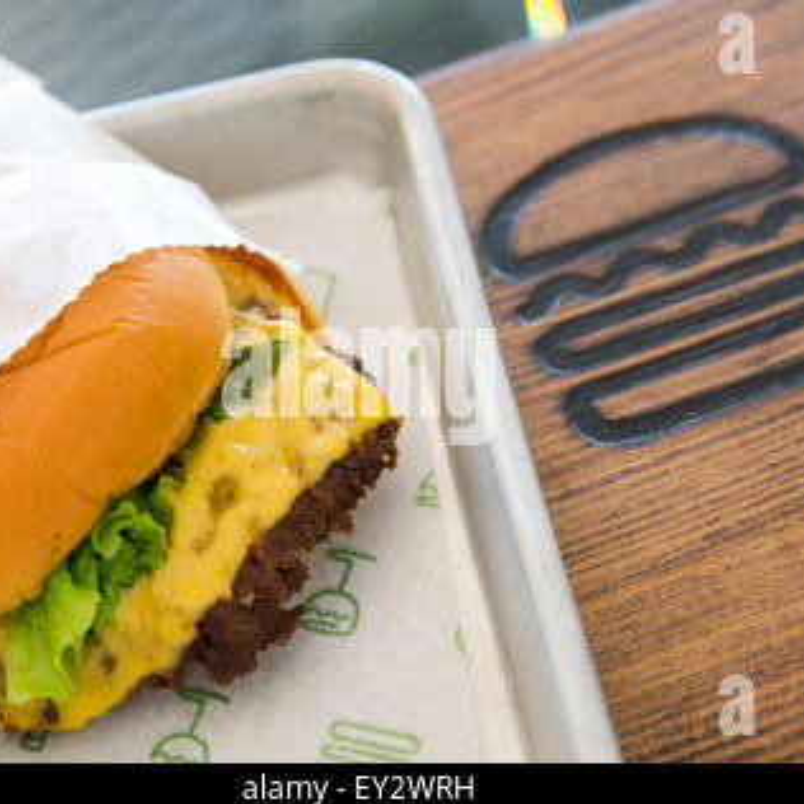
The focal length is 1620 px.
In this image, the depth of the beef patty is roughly 0.313 m.
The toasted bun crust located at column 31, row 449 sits 0.296 m from the camera.
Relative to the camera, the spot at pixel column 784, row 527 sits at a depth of 0.340 m.
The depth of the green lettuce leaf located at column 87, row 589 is 0.306 m.
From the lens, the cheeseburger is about 0.304 m away.
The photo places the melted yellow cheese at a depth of 0.316 m.
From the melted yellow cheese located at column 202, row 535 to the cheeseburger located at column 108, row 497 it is 0.022 m.
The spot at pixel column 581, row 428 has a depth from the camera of 0.367 m.
